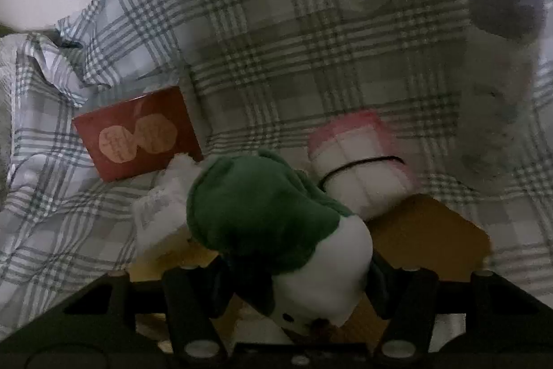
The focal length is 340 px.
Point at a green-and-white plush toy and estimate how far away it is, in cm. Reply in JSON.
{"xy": [297, 251], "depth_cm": 10.4}
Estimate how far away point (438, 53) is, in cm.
30.7
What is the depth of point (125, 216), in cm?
32.1
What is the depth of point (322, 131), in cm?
26.4
